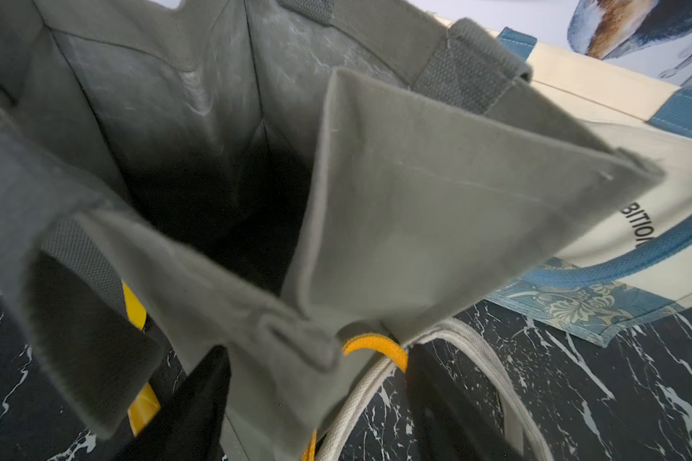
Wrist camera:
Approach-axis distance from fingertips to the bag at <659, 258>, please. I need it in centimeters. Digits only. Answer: 12.8
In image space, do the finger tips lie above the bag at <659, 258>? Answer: no
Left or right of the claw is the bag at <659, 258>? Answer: right
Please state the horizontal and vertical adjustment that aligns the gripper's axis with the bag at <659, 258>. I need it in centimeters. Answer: 28.1 right and 6.1 down
